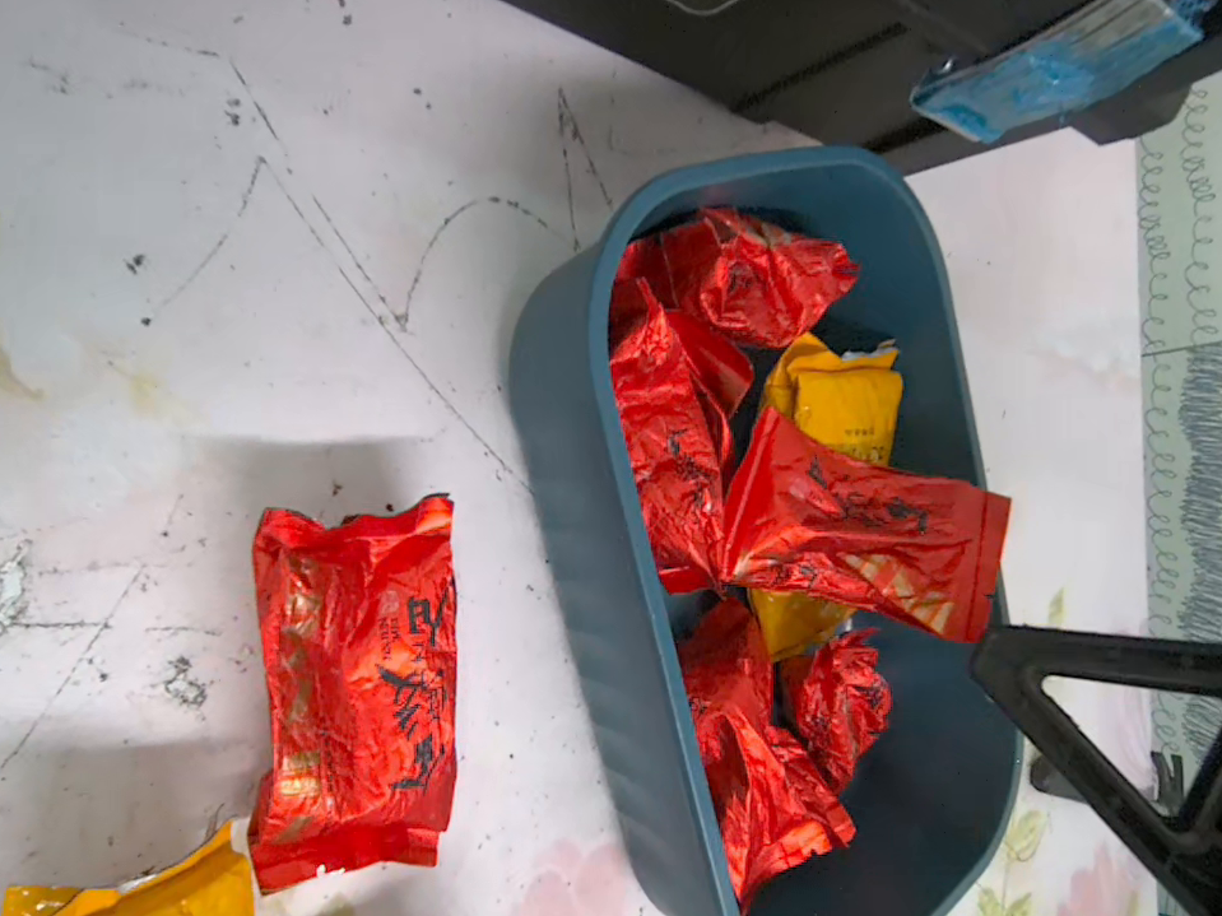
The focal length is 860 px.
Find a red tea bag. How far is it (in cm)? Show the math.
Position in the image: (855, 533)
Edge pixels: (846, 605), (882, 468)
Size in pixels = sqrt((882 - 846)^2 + (605 - 468)^2) = 142 px
True size ≈ 4.5 cm
Distance = focal length * true size / size in pixels = 860 * 4.5 / 142 = 27.3 cm
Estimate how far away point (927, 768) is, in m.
0.35
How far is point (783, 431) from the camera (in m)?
0.27
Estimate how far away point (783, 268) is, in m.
0.28
